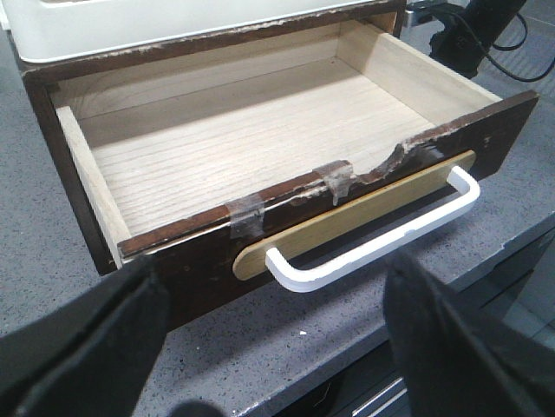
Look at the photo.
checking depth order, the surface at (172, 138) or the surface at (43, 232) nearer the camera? the surface at (172, 138)
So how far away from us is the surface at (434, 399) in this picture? approximately 8.8 cm
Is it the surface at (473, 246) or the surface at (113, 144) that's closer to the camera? the surface at (113, 144)
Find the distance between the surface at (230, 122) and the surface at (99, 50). approximately 13.3 cm
